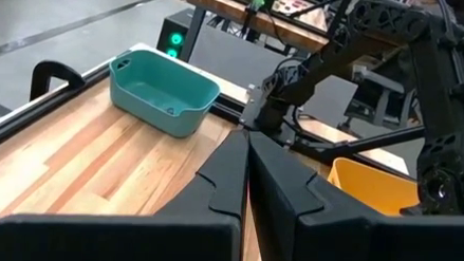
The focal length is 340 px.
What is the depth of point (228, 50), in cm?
175.8
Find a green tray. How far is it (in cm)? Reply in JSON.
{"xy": [161, 92], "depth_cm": 76.0}
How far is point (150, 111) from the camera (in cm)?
63.5
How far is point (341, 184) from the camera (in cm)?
62.3
